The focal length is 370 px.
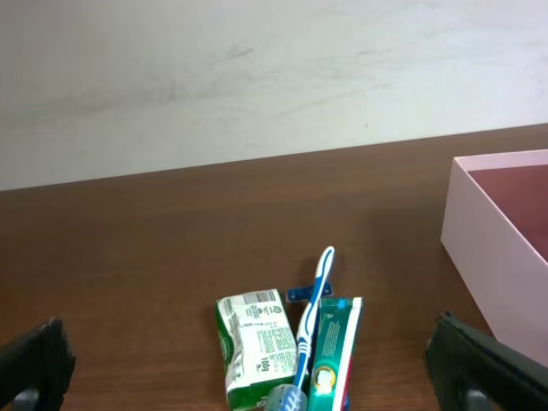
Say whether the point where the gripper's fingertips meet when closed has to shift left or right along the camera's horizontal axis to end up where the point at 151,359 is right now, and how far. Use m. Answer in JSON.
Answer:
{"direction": "left", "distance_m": 0.095}

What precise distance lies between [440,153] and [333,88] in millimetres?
186

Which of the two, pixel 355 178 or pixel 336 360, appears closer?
pixel 336 360

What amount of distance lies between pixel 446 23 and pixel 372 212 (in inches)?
12.02

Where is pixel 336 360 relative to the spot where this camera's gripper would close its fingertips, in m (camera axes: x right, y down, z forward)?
(0.048, 0.069, 0.154)

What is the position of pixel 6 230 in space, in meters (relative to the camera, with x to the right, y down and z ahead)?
(-0.389, 0.036, 0.512)

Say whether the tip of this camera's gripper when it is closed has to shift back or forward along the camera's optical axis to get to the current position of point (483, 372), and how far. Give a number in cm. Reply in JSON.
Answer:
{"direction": "back", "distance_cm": 2.0}

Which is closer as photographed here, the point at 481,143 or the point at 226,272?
the point at 226,272

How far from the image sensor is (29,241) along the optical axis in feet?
1.575

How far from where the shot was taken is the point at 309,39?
1.761 ft

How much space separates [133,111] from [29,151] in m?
0.203

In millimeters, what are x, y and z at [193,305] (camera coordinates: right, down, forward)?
(-77, 95, 347)

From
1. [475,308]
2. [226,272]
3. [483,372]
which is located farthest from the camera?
[226,272]

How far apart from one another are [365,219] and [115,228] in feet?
1.050

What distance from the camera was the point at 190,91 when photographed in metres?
0.567

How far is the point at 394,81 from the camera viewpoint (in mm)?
571

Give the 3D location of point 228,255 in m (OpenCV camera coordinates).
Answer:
(-0.051, 0.055, 0.408)

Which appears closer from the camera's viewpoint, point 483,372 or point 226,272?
point 483,372

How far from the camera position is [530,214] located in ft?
1.188

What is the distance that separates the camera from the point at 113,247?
0.447 metres

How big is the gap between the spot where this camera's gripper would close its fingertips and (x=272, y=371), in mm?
170

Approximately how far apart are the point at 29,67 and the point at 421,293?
0.614 m

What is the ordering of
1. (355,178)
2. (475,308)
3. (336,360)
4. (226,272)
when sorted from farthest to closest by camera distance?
(355,178) → (226,272) → (475,308) → (336,360)

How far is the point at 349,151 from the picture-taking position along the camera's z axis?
607mm

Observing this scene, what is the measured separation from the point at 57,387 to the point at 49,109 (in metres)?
0.607

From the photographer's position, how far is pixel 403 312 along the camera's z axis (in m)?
0.315

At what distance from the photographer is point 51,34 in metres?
0.518
